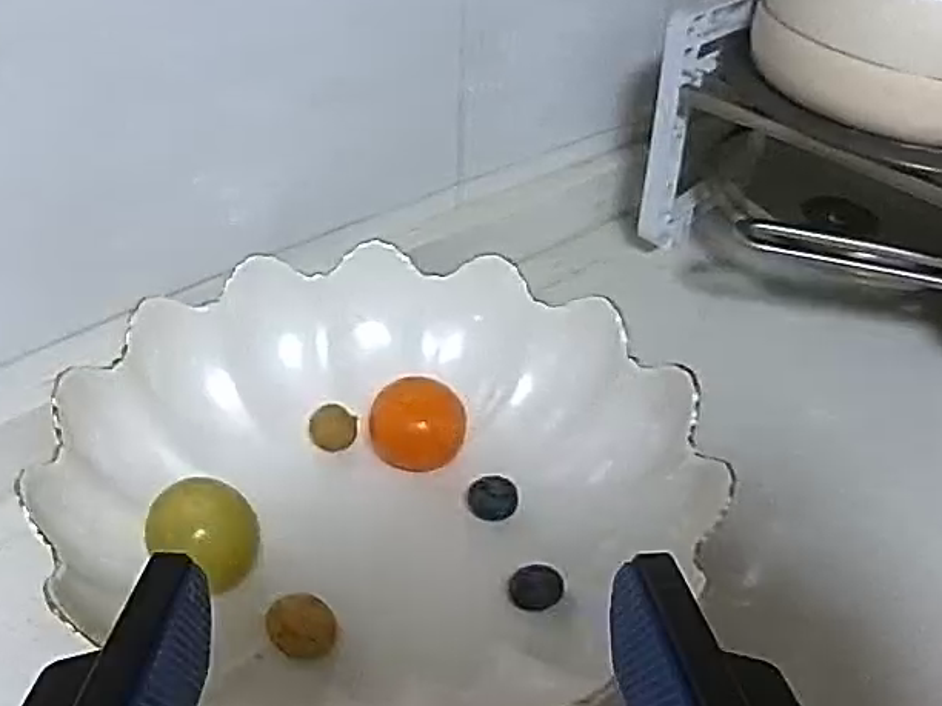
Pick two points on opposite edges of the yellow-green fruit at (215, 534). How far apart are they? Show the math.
True size ~ 4.7 cm
Opposite edges: (157, 497), (254, 559)
Size in pixels = sqrt((254 - 157)**2 + (559 - 497)**2) = 115 px
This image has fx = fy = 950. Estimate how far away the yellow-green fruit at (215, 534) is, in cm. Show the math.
Distance from the camera = focal length * true size / size in pixels = 950 * 4.7 / 115 = 38.8 cm
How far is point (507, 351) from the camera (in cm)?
46.4
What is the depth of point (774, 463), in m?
0.456
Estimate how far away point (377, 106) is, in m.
0.488
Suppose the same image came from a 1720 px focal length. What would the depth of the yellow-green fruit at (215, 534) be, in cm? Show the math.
Distance from the camera = focal length * true size / size in pixels = 1720 * 4.7 / 115 = 70.3 cm
